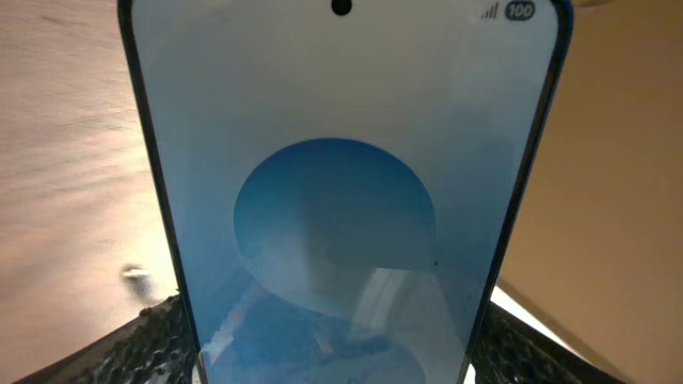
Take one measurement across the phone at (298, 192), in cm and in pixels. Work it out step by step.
True size ≈ 7.8 cm
Endpoints: (158, 192), (522, 192)
Size in the image = 522 - 158 = 364 px
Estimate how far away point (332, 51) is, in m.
0.063
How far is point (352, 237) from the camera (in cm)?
7.9
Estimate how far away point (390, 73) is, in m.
0.064
